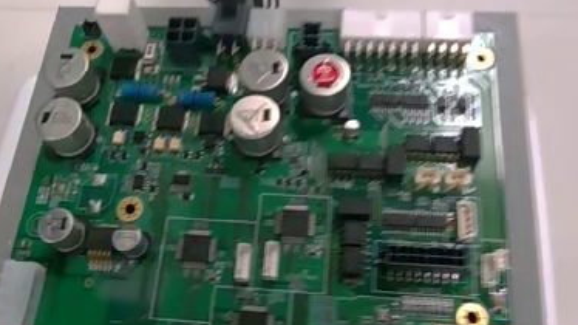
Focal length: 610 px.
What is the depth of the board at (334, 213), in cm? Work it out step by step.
Real size ≈ 17.0 cm
Endpoints: (28, 194), (506, 224)
Apparent size = sqrt((506 - 28)^2 + (224 - 194)^2) = 479 px
Depth = focal length * real size / apparent size = 610 * 17.0 / 479 = 21.6 cm
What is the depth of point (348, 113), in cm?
22.5
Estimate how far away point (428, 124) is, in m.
0.221
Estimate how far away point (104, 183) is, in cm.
22.2
